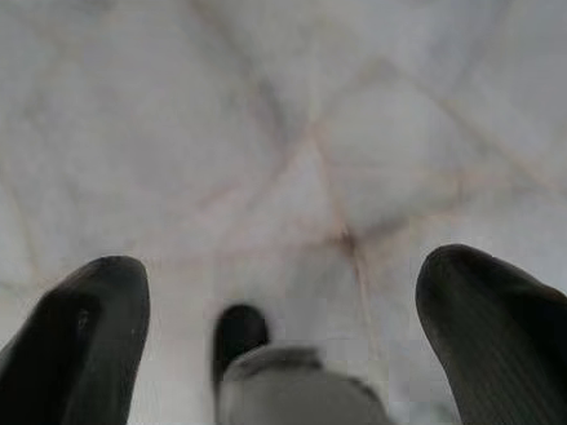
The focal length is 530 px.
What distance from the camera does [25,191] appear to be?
24.94 inches

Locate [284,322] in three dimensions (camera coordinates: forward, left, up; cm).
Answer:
(64.5, -0.1, -13.6)

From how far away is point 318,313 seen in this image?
0.65m

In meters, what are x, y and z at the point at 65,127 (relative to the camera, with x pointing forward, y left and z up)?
(0.650, 0.275, 0.107)

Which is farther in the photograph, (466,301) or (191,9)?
(191,9)

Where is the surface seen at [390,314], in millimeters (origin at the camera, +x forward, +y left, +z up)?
(660, -132, -128)

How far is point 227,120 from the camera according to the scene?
0.67m

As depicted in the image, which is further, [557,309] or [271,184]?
[271,184]

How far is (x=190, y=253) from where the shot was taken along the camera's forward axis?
2.114 ft

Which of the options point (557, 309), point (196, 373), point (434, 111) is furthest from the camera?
point (434, 111)

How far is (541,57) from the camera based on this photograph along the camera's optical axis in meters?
0.77

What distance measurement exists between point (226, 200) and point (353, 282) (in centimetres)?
18.8

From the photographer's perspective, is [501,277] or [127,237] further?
[127,237]

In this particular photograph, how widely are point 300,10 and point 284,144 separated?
182mm

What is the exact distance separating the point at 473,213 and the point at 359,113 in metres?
0.20

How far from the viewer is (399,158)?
0.69m

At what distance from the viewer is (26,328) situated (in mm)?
66

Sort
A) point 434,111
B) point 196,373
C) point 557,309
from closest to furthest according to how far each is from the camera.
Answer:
point 557,309, point 196,373, point 434,111

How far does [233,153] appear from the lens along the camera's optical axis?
0.67 meters

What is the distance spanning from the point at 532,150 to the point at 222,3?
45.2 centimetres

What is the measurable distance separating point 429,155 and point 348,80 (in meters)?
0.14

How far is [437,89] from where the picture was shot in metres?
0.71
